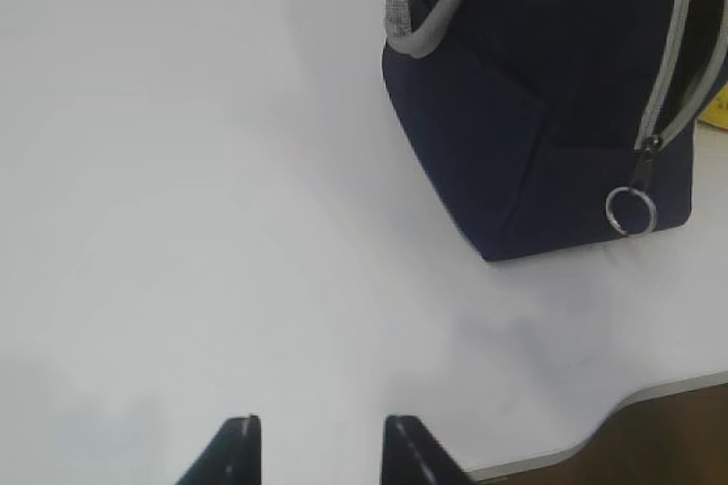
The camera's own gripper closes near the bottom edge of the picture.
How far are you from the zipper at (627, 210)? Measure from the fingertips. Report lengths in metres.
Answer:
0.339
